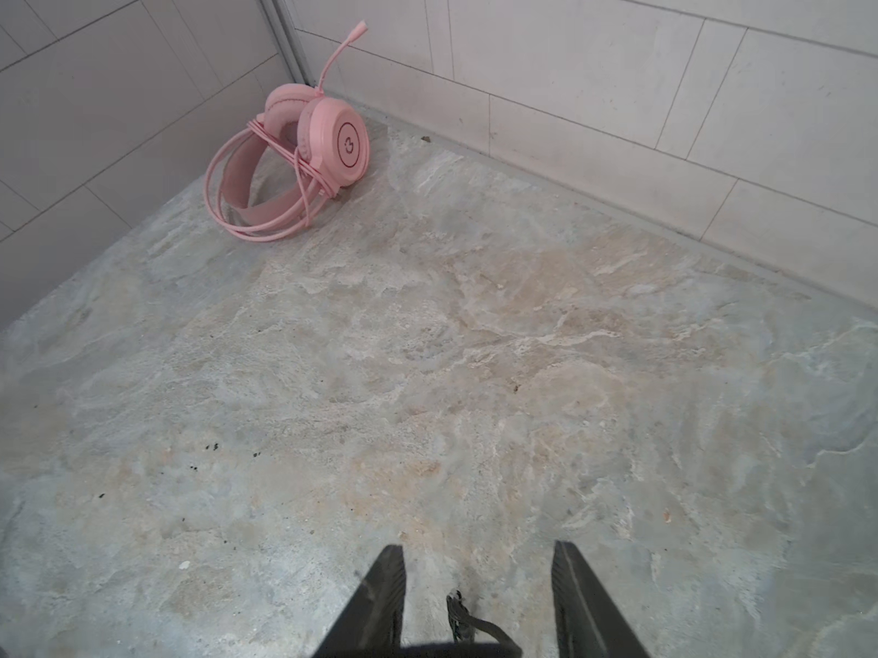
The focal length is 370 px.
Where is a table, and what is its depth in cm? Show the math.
Location: (482, 341)
Edges: (495, 168), (495, 622)
Apparent size = 622 - 168 = 454 px
Physical size: about 52.3 cm
Distance = focal length * physical size / apparent size = 370 * 52.3 / 454 = 42.6 cm
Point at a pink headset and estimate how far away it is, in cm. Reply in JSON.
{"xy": [310, 148], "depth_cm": 47.2}
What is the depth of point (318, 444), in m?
0.383
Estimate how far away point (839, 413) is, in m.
0.370
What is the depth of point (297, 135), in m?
0.471
